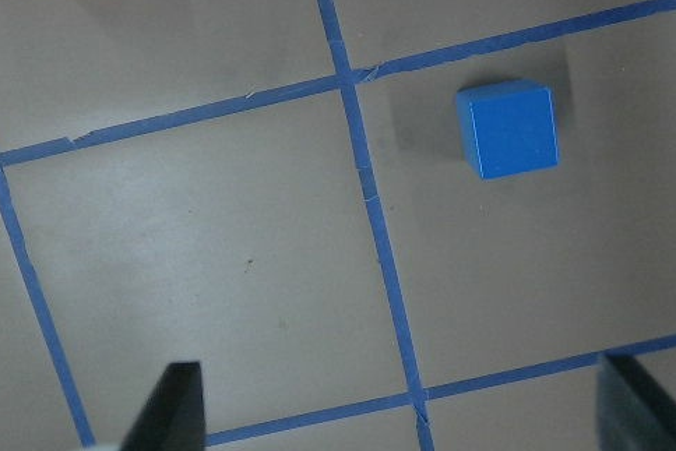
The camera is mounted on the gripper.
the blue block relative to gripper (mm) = 82 to the right / 41 up / 231 forward
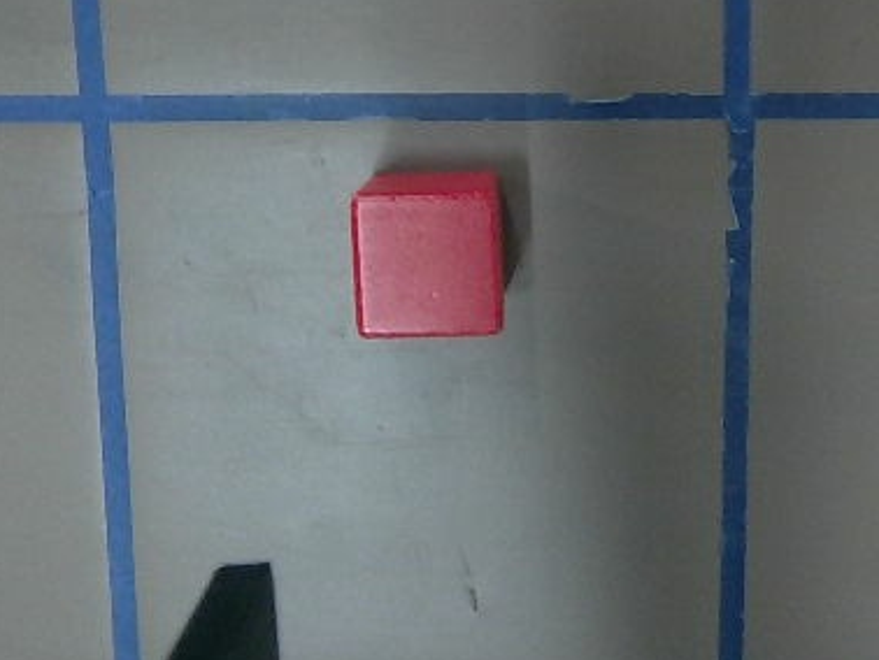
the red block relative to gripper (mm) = 43 to the left / 25 up / 199 forward
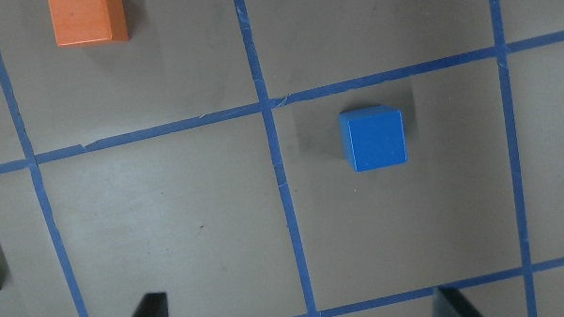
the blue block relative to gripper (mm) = 83 to the right / 38 up / 236 forward
